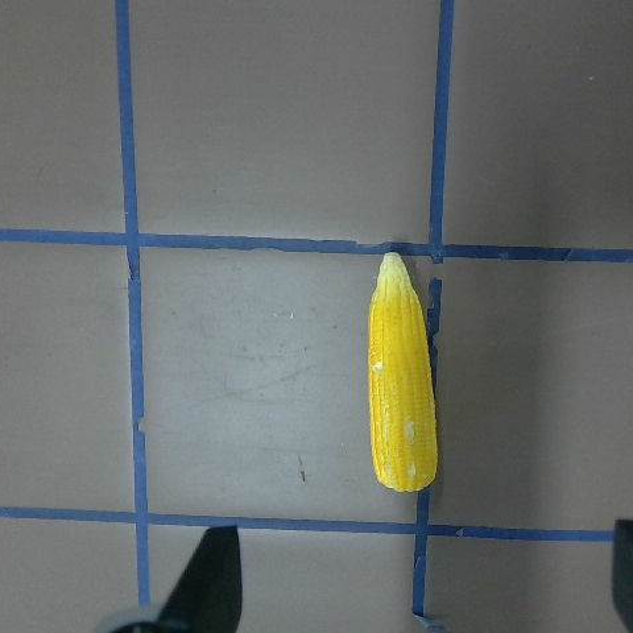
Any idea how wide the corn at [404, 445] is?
47 mm
